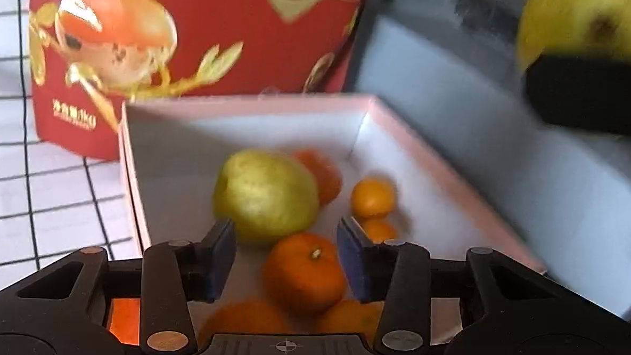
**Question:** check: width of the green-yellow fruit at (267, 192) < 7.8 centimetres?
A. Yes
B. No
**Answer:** A

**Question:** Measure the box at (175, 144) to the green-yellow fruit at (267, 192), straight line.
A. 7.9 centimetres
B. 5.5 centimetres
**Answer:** A

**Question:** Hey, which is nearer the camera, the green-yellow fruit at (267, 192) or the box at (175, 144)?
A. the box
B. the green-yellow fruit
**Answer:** B

